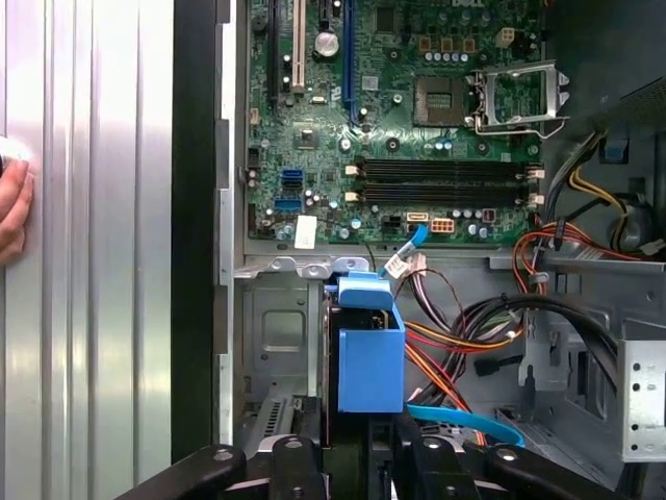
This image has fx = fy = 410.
Question: In this picture, how far from the camera is the blue carrier near (369, 355)? Measure in cm. Round it. Spell it out.
Answer: Twelve centimetres.

Question: Does the spot at pixel (540, 276) sit beyond the 20 centimetres mark from the camera? Write 1 for yes and 0 for no.
Answer: 1

Question: Looking at this photo, what's the depth of the spot at pixel (94, 346)? Measure in cm. Round it. Spell it out.
Answer: Thirty-six centimetres.

Question: Distance from camera to the spot at pixel (396, 24): does it exceed 24 centimetres? Write 1 for yes and 0 for no.
Answer: 1

Question: please estimate depth for the spot at pixel (518, 456)
Measure in cm. Round it. Spell it out.
Answer: Ten centimetres.

Question: How far from the camera would you say the spot at pixel (479, 116) is? Measure in cm. Round it. Spell it out.
Answer: Thirty-four centimetres.

Question: what is distance of the spot at pixel (375, 468) to the camera
Measure in cm. Round it. Spell it out.
Answer: Twelve centimetres.

Question: I'd like the distance from the camera to the spot at pixel (251, 384). Measure in cm. Round it. Spell it out.
Answer: Thirty-five centimetres.

